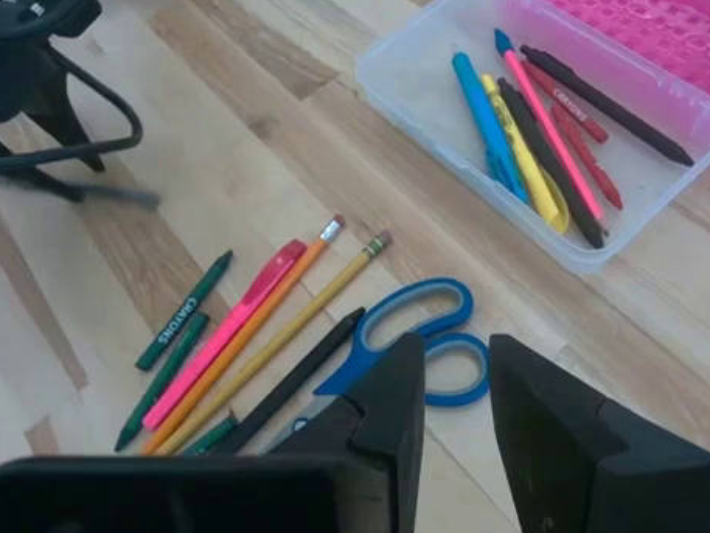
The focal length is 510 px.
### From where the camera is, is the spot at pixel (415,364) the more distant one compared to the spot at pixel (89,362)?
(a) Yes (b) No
b

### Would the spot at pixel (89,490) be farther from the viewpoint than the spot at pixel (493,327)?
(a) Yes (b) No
b

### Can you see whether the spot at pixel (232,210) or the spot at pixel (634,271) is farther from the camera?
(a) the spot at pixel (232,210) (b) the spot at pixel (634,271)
a

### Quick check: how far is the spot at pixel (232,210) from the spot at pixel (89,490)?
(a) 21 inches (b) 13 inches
b

